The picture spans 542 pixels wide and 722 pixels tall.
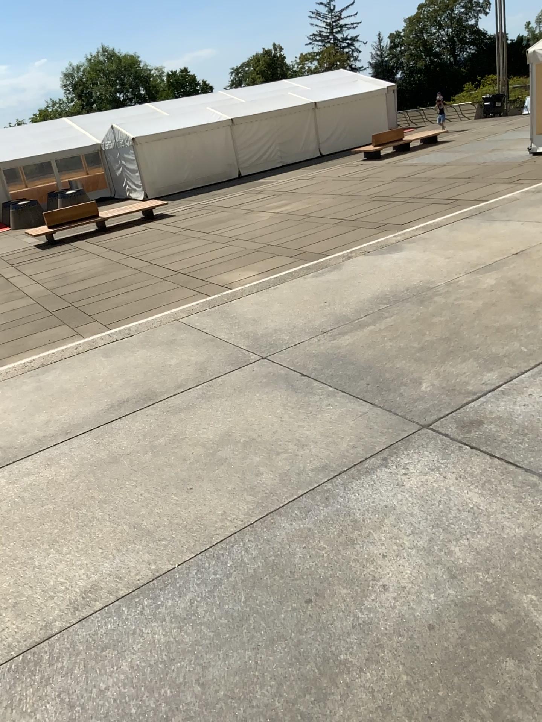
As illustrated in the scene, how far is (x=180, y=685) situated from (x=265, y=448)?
1.25 meters

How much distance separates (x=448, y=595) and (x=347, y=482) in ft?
2.32

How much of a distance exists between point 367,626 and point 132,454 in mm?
1589

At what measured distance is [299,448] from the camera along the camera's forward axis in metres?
2.73

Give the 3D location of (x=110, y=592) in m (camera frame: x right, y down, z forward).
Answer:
(-0.55, 0.83, 2.07)

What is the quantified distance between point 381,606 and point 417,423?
108cm

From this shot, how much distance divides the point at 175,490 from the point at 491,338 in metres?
1.97

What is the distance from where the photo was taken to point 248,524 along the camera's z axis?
7.51 ft

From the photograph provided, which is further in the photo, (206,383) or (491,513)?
(206,383)

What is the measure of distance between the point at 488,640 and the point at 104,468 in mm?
1884

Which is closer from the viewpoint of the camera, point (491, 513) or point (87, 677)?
point (87, 677)

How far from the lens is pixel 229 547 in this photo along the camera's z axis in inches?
85.8

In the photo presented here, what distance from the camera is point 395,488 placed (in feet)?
7.65

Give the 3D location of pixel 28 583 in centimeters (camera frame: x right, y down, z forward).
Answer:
(-89, 85, 220)

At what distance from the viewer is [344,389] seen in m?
3.15

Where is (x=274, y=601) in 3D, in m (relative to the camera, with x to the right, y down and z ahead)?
(0.01, 0.79, 1.90)

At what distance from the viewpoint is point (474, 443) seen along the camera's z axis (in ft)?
8.20

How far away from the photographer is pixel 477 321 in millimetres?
3621

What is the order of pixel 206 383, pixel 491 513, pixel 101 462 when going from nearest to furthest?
pixel 491 513
pixel 101 462
pixel 206 383

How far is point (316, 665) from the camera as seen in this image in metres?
1.64

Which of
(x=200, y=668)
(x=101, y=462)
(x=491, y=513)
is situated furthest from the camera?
(x=101, y=462)

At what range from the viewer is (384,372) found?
322 centimetres
